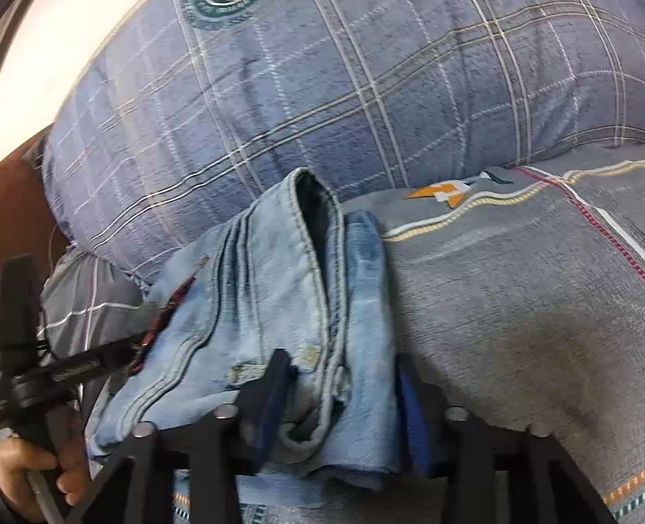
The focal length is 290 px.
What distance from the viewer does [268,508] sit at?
89 millimetres

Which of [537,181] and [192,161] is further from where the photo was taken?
[192,161]

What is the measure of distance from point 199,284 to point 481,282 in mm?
163

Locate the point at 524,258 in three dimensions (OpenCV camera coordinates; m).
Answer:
(0.110, -0.004, 0.130)

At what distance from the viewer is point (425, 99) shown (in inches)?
8.80

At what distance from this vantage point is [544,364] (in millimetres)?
85

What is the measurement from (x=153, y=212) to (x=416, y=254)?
341 millimetres

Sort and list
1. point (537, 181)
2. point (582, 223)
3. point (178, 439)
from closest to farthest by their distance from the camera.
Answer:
1. point (178, 439)
2. point (582, 223)
3. point (537, 181)

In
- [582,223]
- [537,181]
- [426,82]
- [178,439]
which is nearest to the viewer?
[178,439]

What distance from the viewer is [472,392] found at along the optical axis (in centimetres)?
9.5

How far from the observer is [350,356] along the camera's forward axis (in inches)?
4.22

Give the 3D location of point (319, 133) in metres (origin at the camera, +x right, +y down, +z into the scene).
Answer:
(-0.005, -0.125, 0.261)

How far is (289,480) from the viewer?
0.088 m

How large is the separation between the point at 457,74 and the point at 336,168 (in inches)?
6.11

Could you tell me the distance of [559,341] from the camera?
0.285 feet

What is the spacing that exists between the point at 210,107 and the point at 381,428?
1.082 ft

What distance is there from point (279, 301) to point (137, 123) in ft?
1.152

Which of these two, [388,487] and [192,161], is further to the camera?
[192,161]

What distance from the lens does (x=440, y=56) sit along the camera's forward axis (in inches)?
7.86

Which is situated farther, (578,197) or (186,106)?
(186,106)

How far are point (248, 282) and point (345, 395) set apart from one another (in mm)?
83

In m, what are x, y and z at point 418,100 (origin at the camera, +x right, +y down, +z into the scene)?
(0.086, -0.152, 0.226)

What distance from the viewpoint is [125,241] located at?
38.0 cm
